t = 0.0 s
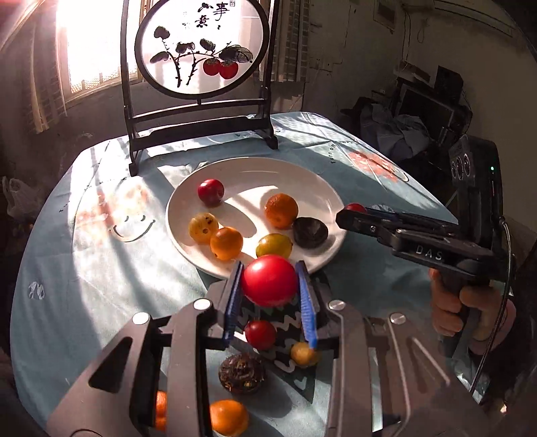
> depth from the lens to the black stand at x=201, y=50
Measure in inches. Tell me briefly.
The depth of the black stand at x=201, y=50 is 13.0in.
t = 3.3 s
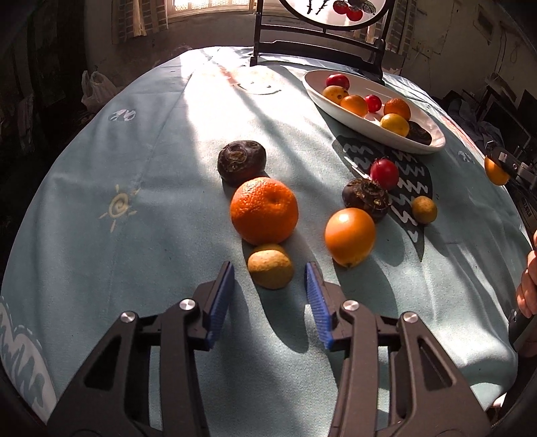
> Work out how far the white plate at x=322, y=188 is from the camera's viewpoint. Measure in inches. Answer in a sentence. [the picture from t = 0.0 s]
The picture puts the white plate at x=322, y=188 at a depth of 13.3in.
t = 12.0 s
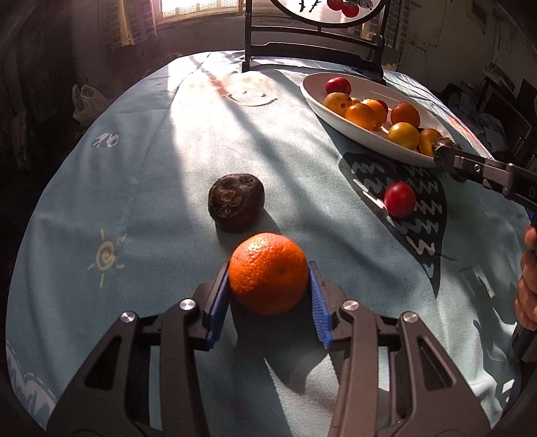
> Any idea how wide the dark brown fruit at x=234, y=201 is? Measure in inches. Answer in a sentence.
From the image, the width of the dark brown fruit at x=234, y=201 is estimated at 1.7in.
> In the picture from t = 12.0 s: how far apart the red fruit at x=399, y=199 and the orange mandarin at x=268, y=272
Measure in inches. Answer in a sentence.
The distance separating the red fruit at x=399, y=199 and the orange mandarin at x=268, y=272 is roughly 5.0in.
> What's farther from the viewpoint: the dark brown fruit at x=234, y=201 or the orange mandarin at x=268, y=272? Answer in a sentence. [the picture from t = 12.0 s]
Seen from the camera, of the dark brown fruit at x=234, y=201 and the orange mandarin at x=268, y=272 the further one is the dark brown fruit.
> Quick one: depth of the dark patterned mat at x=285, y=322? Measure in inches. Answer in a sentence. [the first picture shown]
The camera sees the dark patterned mat at x=285, y=322 at a depth of 7.9in.
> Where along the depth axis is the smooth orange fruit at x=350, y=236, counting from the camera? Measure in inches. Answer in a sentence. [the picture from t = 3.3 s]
The picture puts the smooth orange fruit at x=350, y=236 at a depth of 4.6in.
